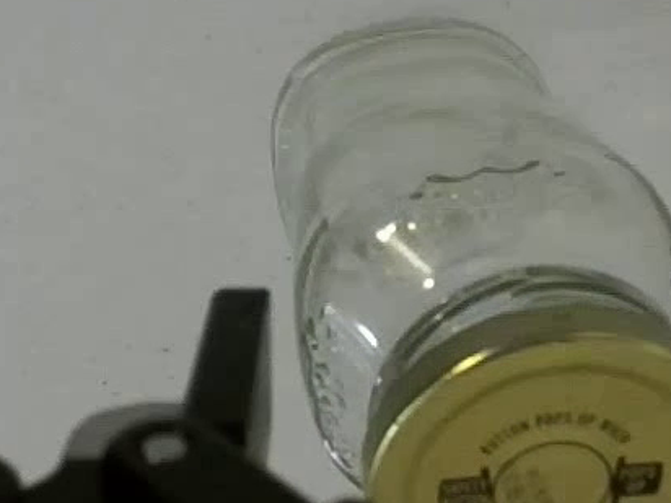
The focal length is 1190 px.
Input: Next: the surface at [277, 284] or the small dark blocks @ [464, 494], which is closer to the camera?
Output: The small dark blocks @ [464, 494].
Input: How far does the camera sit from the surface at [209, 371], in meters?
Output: 0.134 m.
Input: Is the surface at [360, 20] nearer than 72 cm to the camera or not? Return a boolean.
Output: True
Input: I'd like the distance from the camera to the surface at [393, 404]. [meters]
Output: 0.203 m.
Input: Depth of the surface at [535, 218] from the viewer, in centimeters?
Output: 22.3 cm.
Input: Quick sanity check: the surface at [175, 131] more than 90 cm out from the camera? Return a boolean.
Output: False
